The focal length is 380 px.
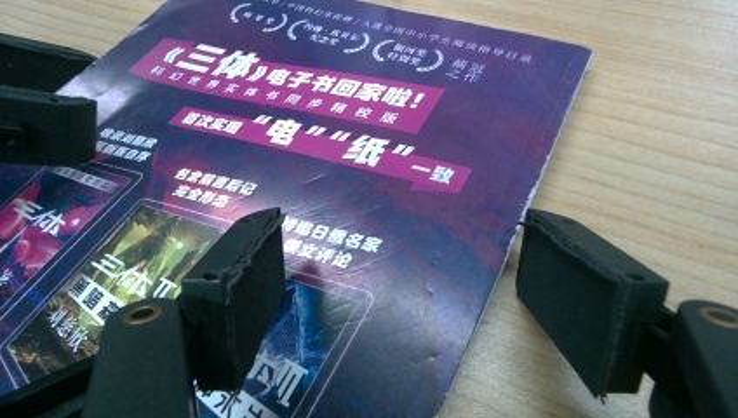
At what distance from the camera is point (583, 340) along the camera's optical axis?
2.68 inches

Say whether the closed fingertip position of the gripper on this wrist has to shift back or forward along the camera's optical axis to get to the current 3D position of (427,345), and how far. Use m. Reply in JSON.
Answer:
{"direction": "back", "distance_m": 0.020}

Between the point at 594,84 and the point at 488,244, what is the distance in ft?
0.27

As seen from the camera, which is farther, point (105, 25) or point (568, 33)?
point (105, 25)

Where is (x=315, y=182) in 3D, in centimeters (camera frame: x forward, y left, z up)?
(12.1, 1.7, 0.9)

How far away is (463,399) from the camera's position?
0.306ft

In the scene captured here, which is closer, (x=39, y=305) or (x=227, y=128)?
(x=39, y=305)

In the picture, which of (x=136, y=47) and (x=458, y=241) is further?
(x=136, y=47)

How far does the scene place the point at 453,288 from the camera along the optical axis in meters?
0.10

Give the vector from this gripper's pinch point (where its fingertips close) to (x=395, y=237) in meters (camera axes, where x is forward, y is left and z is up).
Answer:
(-0.005, 0.001, -0.002)

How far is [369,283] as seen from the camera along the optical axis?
10.2cm

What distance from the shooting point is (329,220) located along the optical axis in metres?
0.11

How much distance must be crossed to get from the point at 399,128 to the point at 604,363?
89 millimetres

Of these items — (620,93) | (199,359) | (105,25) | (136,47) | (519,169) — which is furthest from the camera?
(105,25)

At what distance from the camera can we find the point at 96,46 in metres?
0.20

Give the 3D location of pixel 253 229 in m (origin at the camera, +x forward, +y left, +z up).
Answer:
(0.080, 0.024, -0.004)

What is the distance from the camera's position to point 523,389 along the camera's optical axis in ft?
0.30

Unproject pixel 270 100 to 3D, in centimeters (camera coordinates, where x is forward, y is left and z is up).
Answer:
(14.4, 3.7, 4.1)

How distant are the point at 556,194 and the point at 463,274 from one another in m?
0.04

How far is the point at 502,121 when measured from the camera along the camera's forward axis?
12.4cm

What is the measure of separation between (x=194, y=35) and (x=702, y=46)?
0.21 m

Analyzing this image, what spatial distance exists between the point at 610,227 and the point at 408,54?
93 millimetres

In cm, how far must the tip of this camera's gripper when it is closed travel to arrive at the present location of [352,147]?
3.4

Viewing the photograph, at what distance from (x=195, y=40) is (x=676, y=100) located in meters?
0.19

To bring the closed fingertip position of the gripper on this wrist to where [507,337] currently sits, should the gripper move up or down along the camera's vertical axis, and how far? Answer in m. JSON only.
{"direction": "down", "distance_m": 0.027}

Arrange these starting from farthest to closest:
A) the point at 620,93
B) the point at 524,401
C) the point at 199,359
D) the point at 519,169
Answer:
the point at 620,93 > the point at 519,169 > the point at 524,401 > the point at 199,359

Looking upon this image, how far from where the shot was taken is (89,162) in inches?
5.48
